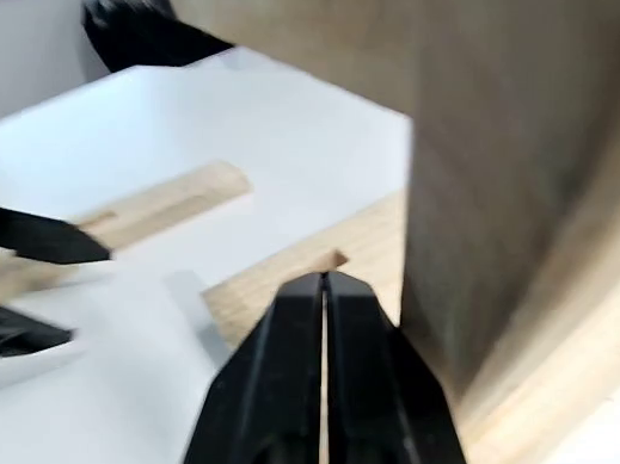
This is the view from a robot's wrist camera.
how far is the spot at (587, 181) from the spot at (569, 24) in real life

1.6 cm.

What's the camera depth reading for the spot at (572, 400)?
[A] 12.6 cm
[B] 6.0 cm

A

Give me the depth of the spot at (587, 181).
[A] 4.1 cm
[B] 15.2 cm
[C] 2.1 cm
[D] 7.9 cm

A

